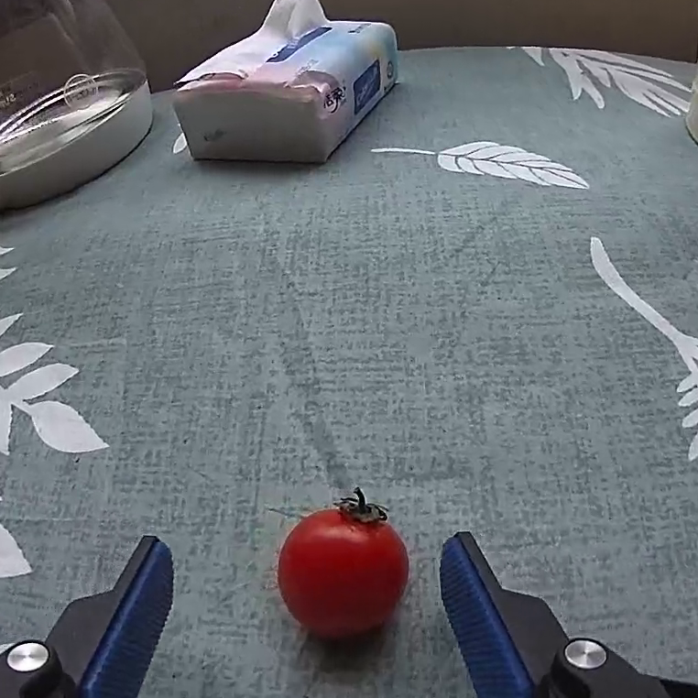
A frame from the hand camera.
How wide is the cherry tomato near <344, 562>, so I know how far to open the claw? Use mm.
29
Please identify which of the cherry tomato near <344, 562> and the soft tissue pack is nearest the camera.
cherry tomato
